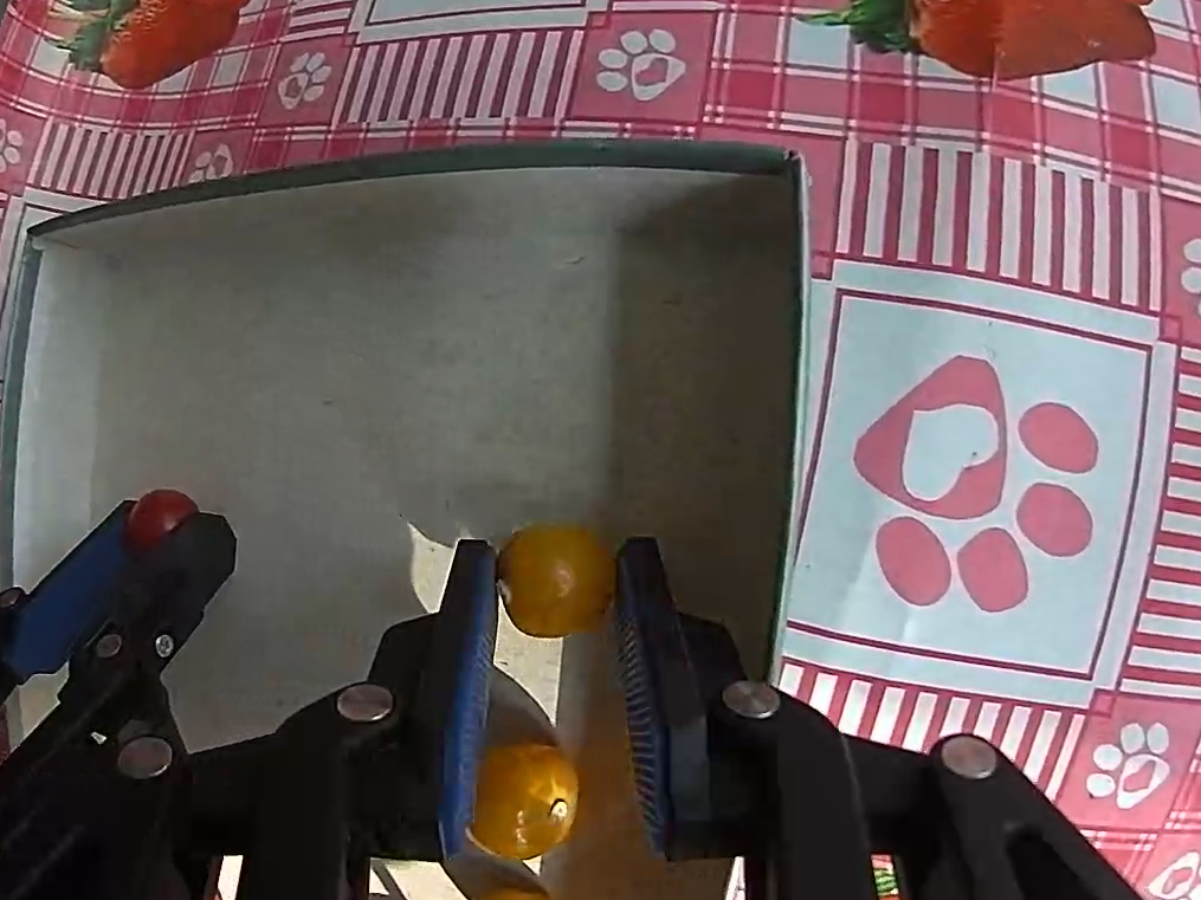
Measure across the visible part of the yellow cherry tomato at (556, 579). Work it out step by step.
True size ≈ 1.9 cm
Edges: (556, 524), (556, 639)
Apparent size = 639 - 524 = 115 px
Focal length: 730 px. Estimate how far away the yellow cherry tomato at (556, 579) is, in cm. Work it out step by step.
Distance from the camera = focal length × true size / apparent size = 730 × 1.9 / 115 = 12.1 cm
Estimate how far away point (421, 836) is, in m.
0.06
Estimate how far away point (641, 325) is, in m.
0.14
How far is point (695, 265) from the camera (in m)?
0.13
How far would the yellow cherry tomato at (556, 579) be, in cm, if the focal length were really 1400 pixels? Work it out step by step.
Distance from the camera = focal length × true size / apparent size = 1400 × 1.9 / 115 = 23.1 cm
